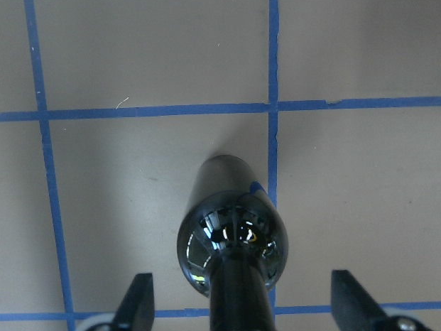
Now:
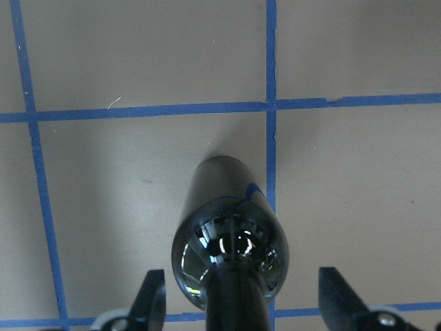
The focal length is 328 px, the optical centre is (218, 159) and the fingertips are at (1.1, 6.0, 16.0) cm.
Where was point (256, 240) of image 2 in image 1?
[257, 231]
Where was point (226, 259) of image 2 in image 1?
[228, 245]
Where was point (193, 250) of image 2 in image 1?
[197, 239]
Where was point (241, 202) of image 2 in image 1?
[244, 195]
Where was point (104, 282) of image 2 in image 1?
[109, 277]
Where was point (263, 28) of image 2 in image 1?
[266, 33]
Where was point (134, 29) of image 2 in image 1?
[142, 32]
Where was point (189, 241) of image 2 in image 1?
[194, 232]
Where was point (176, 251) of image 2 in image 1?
[181, 241]
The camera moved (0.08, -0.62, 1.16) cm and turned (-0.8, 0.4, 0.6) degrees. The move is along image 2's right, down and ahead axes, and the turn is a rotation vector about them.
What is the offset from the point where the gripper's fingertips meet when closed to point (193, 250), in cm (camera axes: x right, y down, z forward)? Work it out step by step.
In image 1: (197, 239)
Lens distortion: small
Without the rotation = (197, 239) rotated by (0.8, -0.4, -0.6) degrees = (196, 234)
Disparity in y = 234 - 250 = -16 px
Pixels from centre = 234 - 159 = 75 px
Depth = (focal length * move down - pixels from centre * move ahead) / disparity = (328 * (-0.62) - 75 * 1.16) / (-16) = (-203.36 - 87) / (-16) = -290.36 / (-16) = 18.1 cm
Right of the camera = (x - centre x) * depth / focal length = (193 - 218) * 18.1 / 328 = -1.4 cm
Down from the camera = (y - centre y) * depth / focal length = (250 - 159) * 18.1 / 328 = 5.0 cm
From the fingertips = (right, down, depth) - fingertips = (-1.4, 5.0, 18.1) - (1.1, 6.0, 16.0) = (-2.5, -1.0, 2.1) cm
Between the fingers? no
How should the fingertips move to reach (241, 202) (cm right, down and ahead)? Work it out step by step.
In image 1: (244, 195)
Lens distortion: small
Without the rotation = (244, 195) rotated by (0.8, -0.4, -0.6) degrees = (242, 190)
Disparity in y = 190 - 202 = -12 px
Pixels from centre = 190 - 159 = 31 px
Depth = (focal length * move down - pixels from centre * move ahead) / disparity = (328 * (-0.62) - 31 * 1.16) / (-12) = (-203.36 - 35.96) / (-12) = -239.32 / (-12) = 19.9 cm
Right of the camera = (x - centre x) * depth / focal length = (241 - 218) * 19.9 / 328 = 1.4 cm
Down from the camera = (y - centre y) * depth / focal length = (202 - 159) * 19.9 / 328 = 2.6 cm
From the fingertips = (right, down, depth) - fingertips = (1.4, 2.6, 19.9) - (1.1, 6.0, 16.0) = (0.3, -3.4, 3.9) cm
Between the fingers? no
